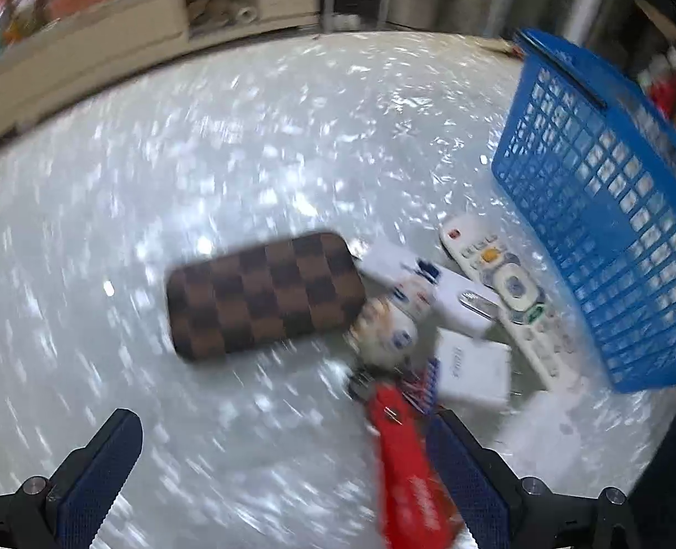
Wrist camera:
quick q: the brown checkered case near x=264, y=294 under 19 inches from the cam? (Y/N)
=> Y
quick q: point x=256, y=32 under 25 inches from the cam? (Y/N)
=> N
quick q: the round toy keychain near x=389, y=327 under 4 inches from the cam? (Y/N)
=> N
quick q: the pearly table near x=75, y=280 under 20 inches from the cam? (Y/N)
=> Y
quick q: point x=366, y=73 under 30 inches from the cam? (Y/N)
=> Y
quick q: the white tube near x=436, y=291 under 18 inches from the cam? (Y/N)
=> Y
